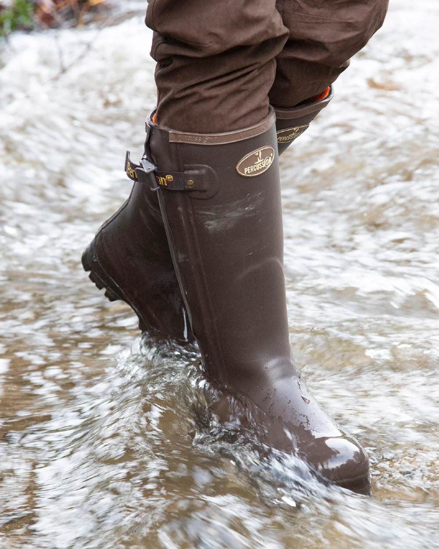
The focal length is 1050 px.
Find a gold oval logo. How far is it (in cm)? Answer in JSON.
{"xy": [256, 162], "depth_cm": 120.7}
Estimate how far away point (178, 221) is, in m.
1.235
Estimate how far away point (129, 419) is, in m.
1.286
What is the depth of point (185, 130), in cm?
118.8
